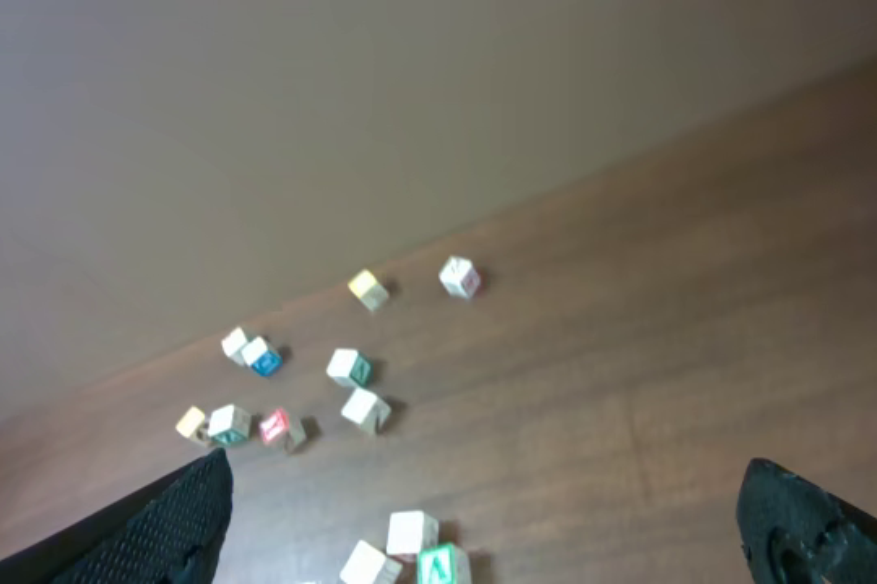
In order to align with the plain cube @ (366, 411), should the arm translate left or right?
left
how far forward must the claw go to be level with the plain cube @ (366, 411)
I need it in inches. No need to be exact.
13 in
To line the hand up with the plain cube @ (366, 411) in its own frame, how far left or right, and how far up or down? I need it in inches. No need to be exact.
5 in to the left, 10 in down
